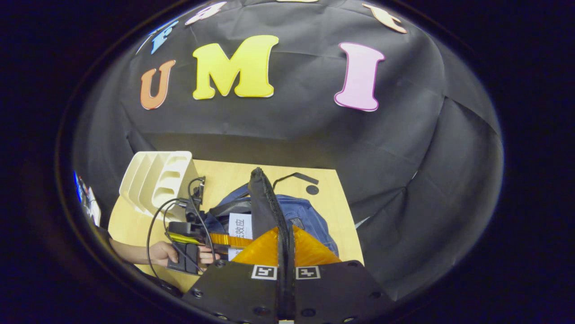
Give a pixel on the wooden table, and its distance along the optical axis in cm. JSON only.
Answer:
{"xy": [224, 173], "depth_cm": 67.5}

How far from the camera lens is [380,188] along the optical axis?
2.255 ft

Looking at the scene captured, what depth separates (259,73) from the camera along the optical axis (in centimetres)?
40.1

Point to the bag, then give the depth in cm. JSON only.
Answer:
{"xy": [305, 216], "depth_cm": 47.8}

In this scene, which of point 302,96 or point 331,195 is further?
point 331,195

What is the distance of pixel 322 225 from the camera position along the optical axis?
0.445 m

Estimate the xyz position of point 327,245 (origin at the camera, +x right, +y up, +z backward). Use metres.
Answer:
(0.127, -0.233, -0.385)

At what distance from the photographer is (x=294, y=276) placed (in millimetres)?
63

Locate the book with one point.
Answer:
(237, 223)

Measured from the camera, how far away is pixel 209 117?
538 millimetres

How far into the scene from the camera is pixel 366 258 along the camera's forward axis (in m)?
0.752

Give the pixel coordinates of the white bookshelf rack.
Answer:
(157, 184)

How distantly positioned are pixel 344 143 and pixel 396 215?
0.568 m

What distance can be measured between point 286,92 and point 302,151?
295mm

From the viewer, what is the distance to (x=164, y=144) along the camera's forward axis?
0.633m

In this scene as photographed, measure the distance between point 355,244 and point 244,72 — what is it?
2.646 ft

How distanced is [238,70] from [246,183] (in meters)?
0.531

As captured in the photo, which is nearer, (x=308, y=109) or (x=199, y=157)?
(x=308, y=109)

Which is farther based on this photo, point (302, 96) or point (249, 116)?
point (249, 116)

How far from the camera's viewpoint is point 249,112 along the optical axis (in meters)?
0.519

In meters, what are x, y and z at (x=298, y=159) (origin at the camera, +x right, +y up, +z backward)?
(0.063, 0.089, -0.691)
